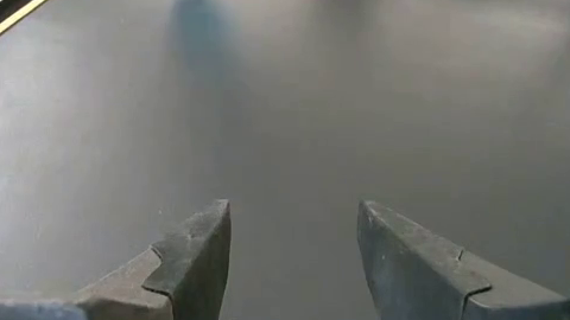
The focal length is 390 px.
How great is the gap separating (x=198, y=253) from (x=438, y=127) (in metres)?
0.318

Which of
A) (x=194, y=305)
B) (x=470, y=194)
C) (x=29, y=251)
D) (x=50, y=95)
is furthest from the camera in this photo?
(x=50, y=95)

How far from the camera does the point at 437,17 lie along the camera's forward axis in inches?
18.73

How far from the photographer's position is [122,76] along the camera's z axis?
37.3 cm

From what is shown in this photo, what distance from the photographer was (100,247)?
25.3 centimetres

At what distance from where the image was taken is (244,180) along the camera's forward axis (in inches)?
11.70

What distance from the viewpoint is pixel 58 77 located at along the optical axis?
0.369 m

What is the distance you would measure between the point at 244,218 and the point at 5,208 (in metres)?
0.175

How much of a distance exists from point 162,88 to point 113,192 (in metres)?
0.125

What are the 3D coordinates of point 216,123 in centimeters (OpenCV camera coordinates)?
(-6.1, -3.2, 33.6)

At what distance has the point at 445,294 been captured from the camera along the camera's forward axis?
2.64 inches

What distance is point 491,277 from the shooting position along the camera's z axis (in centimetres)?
6.7

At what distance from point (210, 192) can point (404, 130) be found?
0.176 m

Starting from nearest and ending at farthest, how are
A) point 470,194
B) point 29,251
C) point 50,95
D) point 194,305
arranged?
point 194,305 < point 29,251 < point 470,194 < point 50,95

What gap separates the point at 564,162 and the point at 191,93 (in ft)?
1.075

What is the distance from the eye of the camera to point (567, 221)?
0.290m

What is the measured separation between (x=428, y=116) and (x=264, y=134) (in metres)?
0.151

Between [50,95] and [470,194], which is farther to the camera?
[50,95]

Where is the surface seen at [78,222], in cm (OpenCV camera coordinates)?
(-14.6, 4.4, 26.4)

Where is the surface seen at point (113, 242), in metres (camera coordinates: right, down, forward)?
(-0.117, 0.056, 0.256)

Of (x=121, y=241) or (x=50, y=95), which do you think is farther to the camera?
(x=50, y=95)

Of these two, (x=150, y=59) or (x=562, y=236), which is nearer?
(x=562, y=236)

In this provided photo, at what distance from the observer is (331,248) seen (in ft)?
0.864
